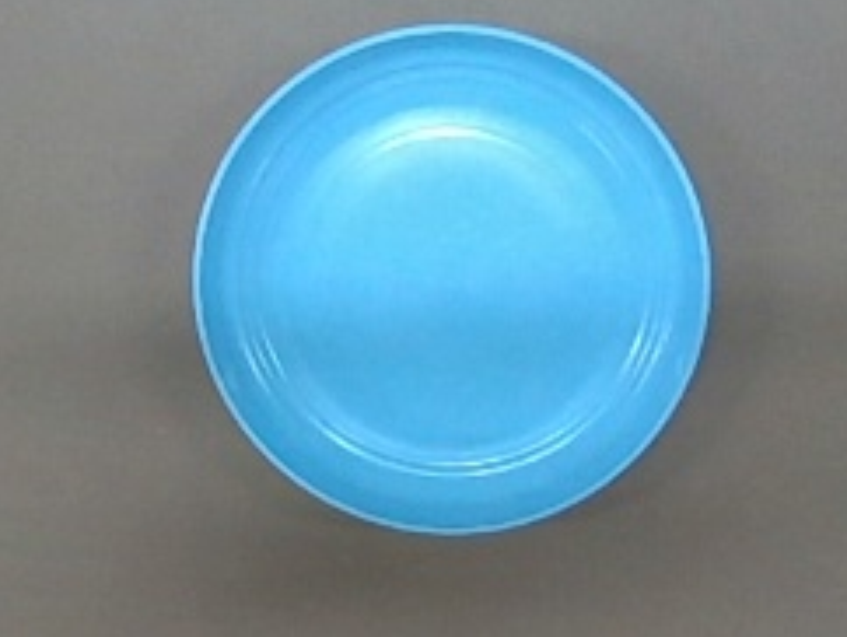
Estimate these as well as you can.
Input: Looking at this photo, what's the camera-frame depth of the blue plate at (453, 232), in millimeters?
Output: 533
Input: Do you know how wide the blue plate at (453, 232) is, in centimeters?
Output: 19.6
